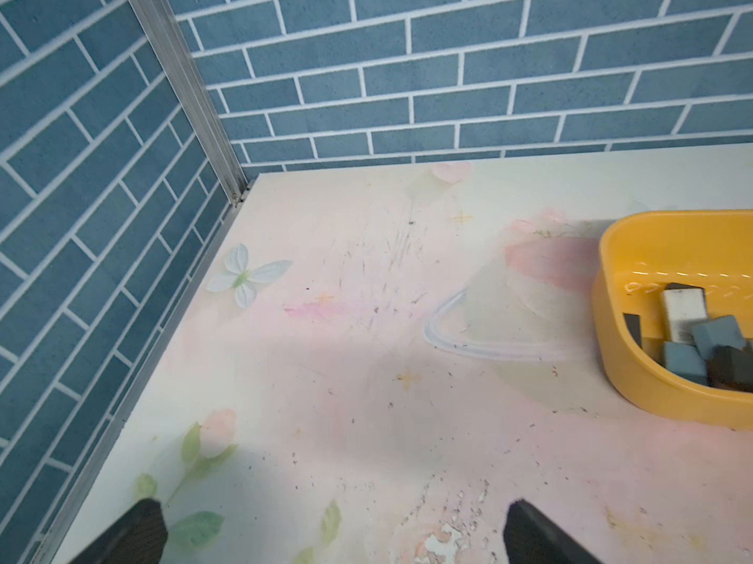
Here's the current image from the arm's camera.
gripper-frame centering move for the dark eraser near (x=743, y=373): Right: 11 inches, down: 3 inches.
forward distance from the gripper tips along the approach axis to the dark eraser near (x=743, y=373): 5 inches.
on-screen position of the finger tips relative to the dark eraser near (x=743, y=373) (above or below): Below.
